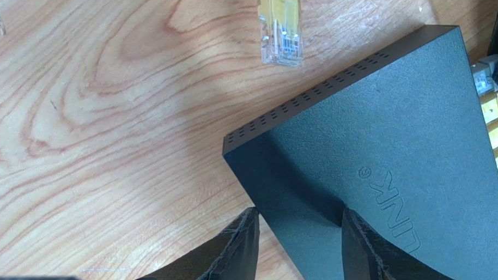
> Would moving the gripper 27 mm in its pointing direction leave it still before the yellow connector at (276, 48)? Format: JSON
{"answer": true}
